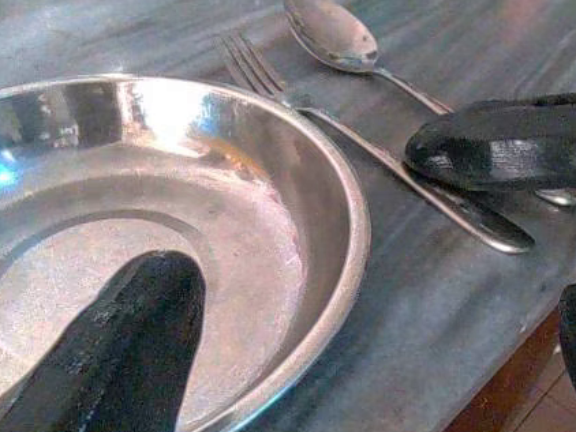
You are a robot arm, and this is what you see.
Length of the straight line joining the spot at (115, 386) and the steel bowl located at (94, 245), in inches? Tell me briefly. approx 5 inches
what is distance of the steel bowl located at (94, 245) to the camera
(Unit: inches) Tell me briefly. Somewhere near 8 inches.
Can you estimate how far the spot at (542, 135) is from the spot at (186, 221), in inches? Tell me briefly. About 5 inches.
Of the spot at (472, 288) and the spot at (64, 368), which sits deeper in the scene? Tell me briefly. The spot at (472, 288) is the farther one.
